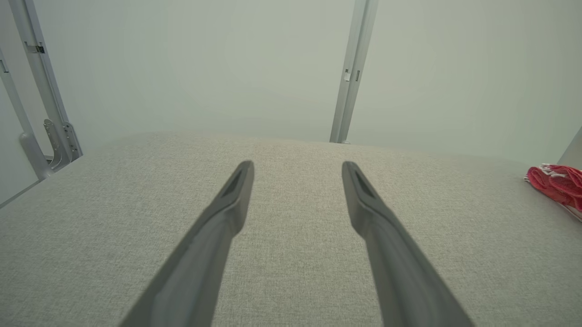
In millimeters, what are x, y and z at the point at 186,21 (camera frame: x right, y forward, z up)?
(-318, 664, 413)

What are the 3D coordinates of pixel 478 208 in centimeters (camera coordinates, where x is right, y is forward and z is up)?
(29.3, 33.5, -8.3)

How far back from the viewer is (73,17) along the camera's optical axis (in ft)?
2.135

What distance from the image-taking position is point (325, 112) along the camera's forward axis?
0.799 metres

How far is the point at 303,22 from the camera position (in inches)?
26.34

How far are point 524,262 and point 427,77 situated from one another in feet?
2.183

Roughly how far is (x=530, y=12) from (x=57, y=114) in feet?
5.458

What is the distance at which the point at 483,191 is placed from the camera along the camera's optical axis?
38.3 cm

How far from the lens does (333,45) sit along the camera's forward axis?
0.699 metres

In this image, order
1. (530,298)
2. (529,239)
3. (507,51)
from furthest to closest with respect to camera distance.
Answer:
(507,51)
(529,239)
(530,298)

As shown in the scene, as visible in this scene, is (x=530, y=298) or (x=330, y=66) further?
(x=330, y=66)

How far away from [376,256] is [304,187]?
269 mm

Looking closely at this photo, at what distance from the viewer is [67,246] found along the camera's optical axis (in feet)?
0.729

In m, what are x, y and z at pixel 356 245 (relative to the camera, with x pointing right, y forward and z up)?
(0.076, 0.256, -0.104)

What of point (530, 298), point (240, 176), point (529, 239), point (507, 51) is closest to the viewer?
point (240, 176)

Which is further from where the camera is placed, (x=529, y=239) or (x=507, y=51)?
(x=507, y=51)

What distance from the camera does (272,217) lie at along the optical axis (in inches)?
11.09

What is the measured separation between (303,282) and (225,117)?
27.31 inches

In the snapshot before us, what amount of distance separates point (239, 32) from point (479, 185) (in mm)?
727

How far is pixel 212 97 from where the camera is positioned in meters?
0.773

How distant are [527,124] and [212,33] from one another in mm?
1204

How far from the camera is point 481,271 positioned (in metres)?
0.241
